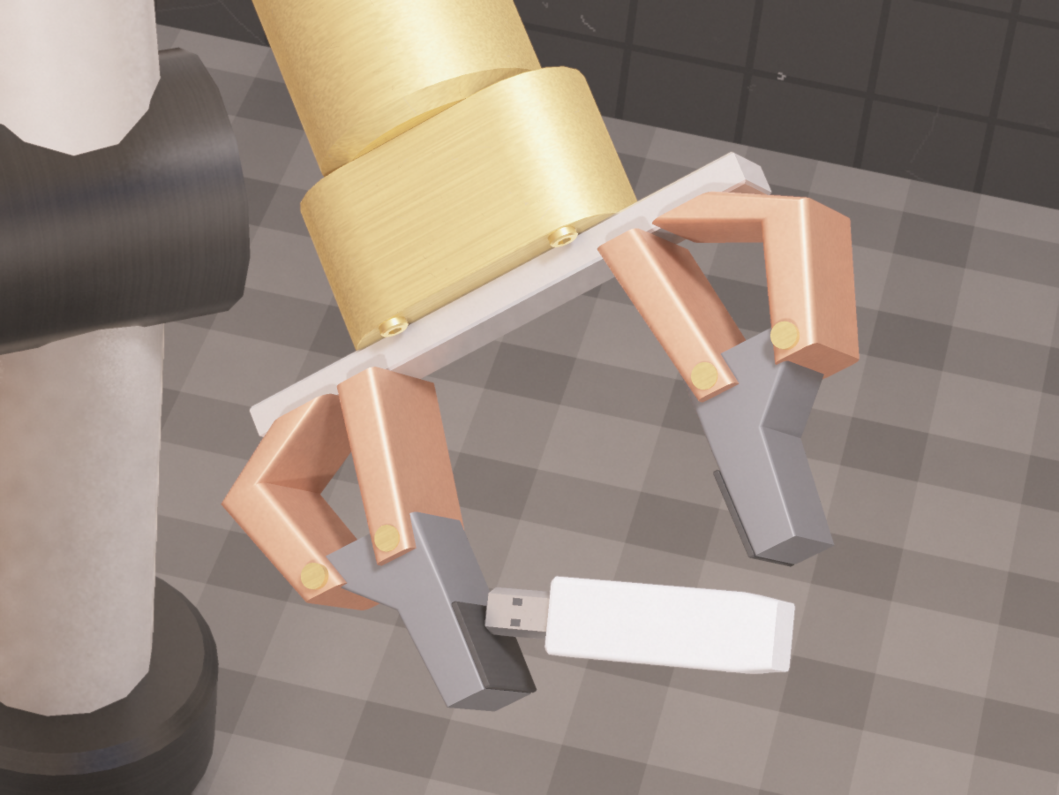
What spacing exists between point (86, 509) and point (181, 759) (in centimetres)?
9.0

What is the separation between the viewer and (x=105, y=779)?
0.976m

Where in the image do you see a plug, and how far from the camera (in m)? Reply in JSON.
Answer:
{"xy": [649, 624], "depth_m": 0.615}

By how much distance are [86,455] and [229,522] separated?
17.6 centimetres

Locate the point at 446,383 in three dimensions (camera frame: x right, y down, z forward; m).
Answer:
(-0.026, -0.004, 1.158)

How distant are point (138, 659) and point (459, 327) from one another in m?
0.376

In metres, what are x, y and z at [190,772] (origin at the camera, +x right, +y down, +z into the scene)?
(-0.091, 0.101, 1.001)

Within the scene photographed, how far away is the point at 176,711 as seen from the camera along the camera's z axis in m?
0.987

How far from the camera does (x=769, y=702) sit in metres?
1.061

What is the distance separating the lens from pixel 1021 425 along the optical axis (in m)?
1.169

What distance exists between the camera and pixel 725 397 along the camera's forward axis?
1.997 ft

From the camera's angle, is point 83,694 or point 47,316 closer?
point 47,316

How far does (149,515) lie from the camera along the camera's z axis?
0.959 meters

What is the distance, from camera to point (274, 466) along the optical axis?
2.094ft

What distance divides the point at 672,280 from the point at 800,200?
26 millimetres

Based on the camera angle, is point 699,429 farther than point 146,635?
Yes

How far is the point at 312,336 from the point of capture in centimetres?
117.0

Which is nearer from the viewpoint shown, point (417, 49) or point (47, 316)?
point (417, 49)
